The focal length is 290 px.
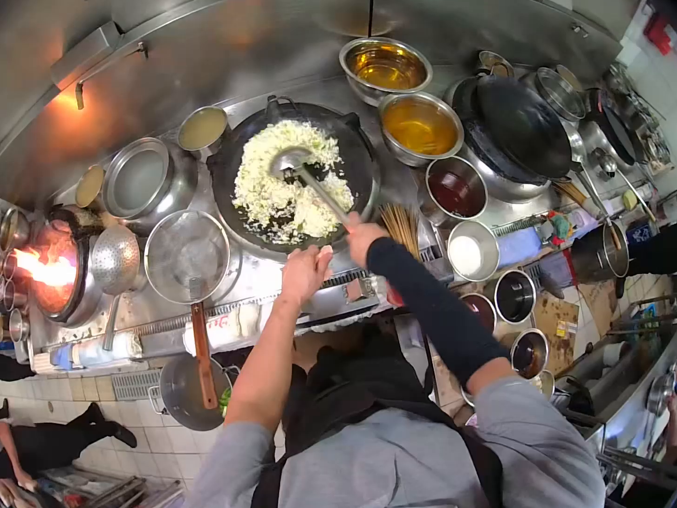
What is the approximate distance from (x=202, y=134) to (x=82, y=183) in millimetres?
581

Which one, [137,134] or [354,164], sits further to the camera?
[137,134]

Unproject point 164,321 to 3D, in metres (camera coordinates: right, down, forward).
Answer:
(-0.566, 0.222, 0.795)

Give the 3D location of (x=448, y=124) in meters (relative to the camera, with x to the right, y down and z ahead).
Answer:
(0.353, -0.401, 0.786)

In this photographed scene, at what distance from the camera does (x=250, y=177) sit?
80.1cm

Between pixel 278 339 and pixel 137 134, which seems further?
pixel 137 134

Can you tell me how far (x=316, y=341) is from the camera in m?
1.601

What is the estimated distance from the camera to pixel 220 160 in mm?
764

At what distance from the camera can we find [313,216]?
2.519ft

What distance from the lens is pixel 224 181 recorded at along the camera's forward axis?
2.510ft

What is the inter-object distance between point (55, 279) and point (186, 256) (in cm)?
61.3

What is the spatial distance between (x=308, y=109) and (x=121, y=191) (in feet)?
2.446

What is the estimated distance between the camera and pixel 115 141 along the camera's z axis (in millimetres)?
1020

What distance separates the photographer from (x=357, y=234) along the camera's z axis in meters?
0.560

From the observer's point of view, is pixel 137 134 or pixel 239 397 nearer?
pixel 239 397

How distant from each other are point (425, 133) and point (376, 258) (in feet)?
1.779

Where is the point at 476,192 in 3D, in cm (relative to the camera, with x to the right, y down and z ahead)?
(41.8, -18.5, 77.7)

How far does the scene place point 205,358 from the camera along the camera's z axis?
66.3 centimetres

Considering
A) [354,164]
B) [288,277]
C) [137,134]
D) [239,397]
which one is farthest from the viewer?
[137,134]

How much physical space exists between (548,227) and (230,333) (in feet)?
3.479

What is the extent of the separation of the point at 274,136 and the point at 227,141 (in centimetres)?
14.3

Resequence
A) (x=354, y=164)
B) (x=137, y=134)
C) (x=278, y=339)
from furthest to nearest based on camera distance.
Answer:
(x=137, y=134) → (x=354, y=164) → (x=278, y=339)

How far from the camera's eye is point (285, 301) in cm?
56.8
